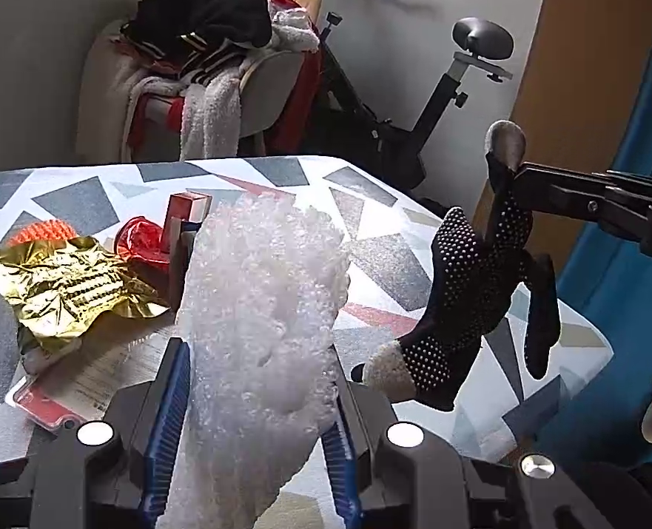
point [1, 286] vs point [489, 137] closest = Point [489, 137]
farther from lens, point [109, 490] or point [226, 230] = Point [226, 230]
nearer the camera, point [633, 152] or point [392, 307] = Point [392, 307]
point [206, 128] camera depth = 102.6 centimetres
spatial distance point [109, 490] to point [206, 128] = 105.6 centimetres
